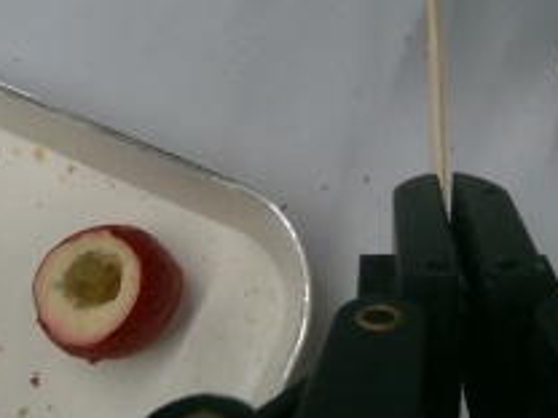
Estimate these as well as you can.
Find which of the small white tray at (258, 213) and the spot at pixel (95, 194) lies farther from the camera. The more distant is the spot at pixel (95, 194).
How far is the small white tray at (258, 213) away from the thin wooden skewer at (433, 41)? My estimate is 0.071 m.
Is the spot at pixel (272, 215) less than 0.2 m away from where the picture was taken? yep
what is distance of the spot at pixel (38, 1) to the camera The camera is 0.197 m from the spot at pixel (38, 1).
